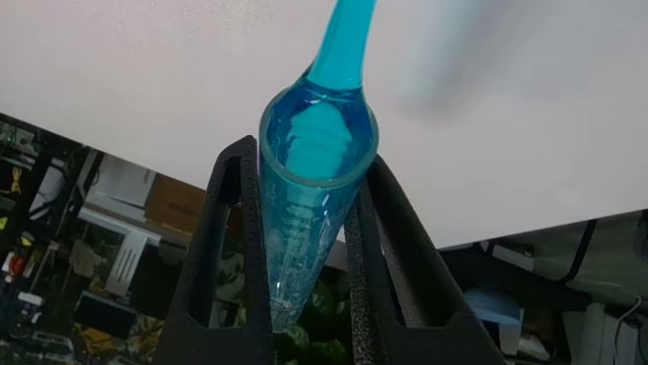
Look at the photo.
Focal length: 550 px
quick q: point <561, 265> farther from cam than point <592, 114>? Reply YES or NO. YES
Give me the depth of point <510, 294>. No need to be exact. 1928 mm
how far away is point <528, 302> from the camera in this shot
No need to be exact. 1919 mm
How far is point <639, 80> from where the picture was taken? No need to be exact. 189 mm
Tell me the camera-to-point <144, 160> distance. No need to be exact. 451 mm
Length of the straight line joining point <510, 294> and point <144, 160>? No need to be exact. 1708 mm
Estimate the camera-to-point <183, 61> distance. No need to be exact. 262 mm
